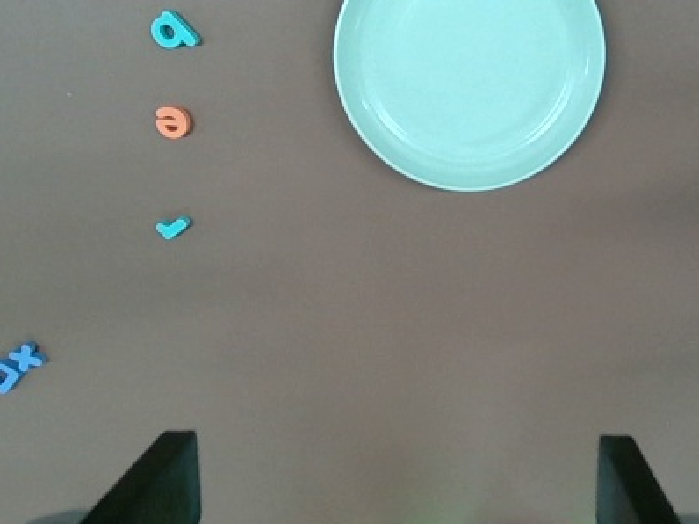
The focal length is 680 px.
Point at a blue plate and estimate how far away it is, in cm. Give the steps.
Location: (471, 46)
Endpoints: (334, 54), (603, 54)
Size in pixels = 603 − 334 = 269 px
Real size ≈ 19.7 cm
Depth = focal length × real size ÷ size in pixels = 680 × 19.7 ÷ 269 = 49.8 cm
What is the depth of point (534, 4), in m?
0.50
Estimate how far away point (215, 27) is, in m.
0.52
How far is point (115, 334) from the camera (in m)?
0.61
